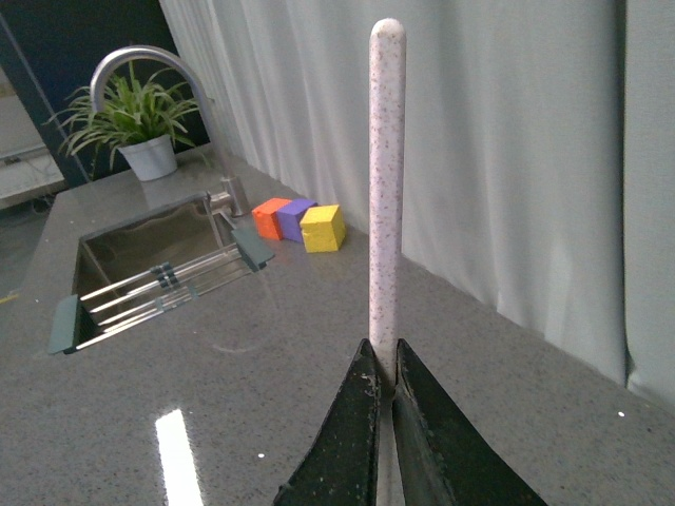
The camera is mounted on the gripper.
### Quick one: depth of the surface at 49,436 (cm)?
50 centimeters

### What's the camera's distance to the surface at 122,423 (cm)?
49 centimeters

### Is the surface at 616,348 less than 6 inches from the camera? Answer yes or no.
no

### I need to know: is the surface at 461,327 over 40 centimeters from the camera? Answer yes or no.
yes

